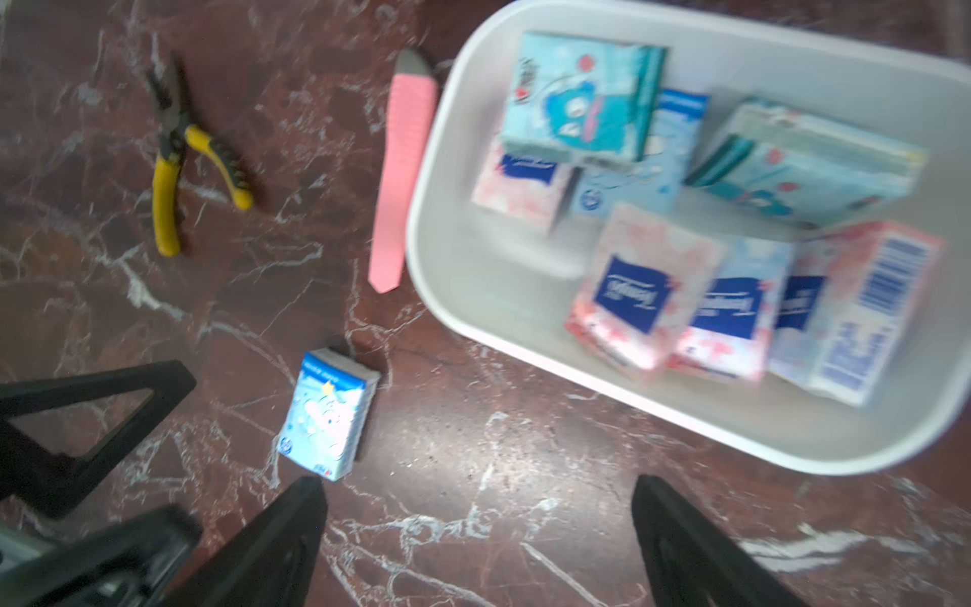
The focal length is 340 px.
Input: Tell me how much farther the gripper must advance to line up with the long pink utility knife at column 404, row 178.
Output: About 18.6 cm.
Input: how far are the fingertips from the white storage box at column 436, row 210?
Output: About 14.8 cm.
Input: Calculate the gripper-frame translation, excluding approach, that aligns the gripper with the long pink utility knife at column 404, row 178.
Output: 5.3 cm left / 5.1 cm up.
